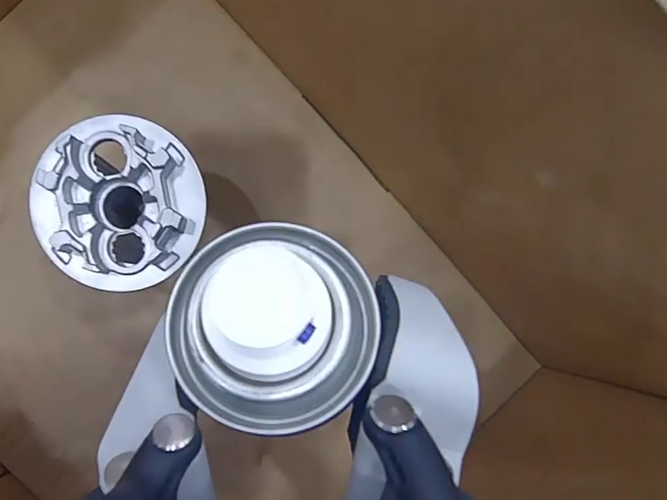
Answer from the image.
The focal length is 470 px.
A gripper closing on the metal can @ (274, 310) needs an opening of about 4.3 cm.
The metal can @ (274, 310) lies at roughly 9.0 cm from the camera.
